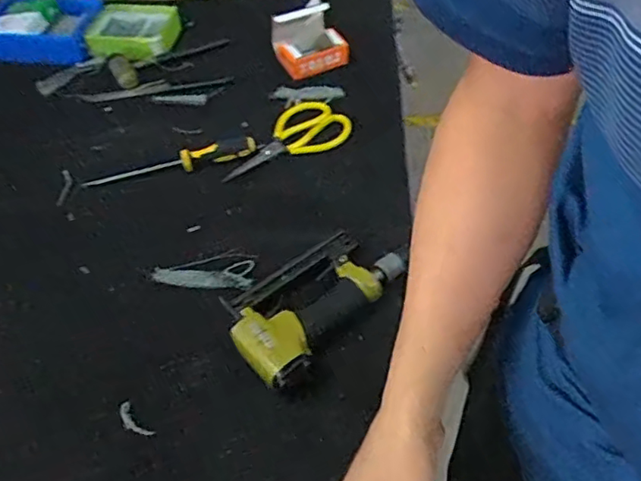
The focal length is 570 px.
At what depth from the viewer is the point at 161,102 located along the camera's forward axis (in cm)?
93.1

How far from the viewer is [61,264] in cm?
72.9

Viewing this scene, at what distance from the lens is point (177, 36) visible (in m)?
1.052

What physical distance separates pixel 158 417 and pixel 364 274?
0.896 ft

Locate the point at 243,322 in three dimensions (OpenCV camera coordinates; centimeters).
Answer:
(-8.4, 8.9, 62.3)

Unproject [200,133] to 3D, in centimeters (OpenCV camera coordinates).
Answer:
(-20.0, -17.9, 95.6)

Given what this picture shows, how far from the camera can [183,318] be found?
25.74 inches

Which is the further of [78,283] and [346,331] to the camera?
[78,283]

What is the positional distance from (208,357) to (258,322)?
67mm

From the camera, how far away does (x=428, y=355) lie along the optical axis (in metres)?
0.419

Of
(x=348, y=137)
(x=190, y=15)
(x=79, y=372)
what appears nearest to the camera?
(x=79, y=372)

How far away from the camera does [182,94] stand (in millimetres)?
944

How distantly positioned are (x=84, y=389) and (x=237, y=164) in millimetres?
374

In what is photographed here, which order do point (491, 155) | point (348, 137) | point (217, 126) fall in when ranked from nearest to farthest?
point (491, 155) → point (348, 137) → point (217, 126)

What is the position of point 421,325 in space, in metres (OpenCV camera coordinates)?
(0.074, 0.063, 0.421)

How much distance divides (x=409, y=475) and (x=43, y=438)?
0.369 meters

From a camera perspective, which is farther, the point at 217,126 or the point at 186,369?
the point at 217,126

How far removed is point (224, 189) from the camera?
81.2cm

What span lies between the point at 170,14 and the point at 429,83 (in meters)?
0.561

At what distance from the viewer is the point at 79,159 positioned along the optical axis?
91.9 centimetres

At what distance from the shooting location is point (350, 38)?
39.40 inches

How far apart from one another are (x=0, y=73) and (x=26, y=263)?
1.331 feet
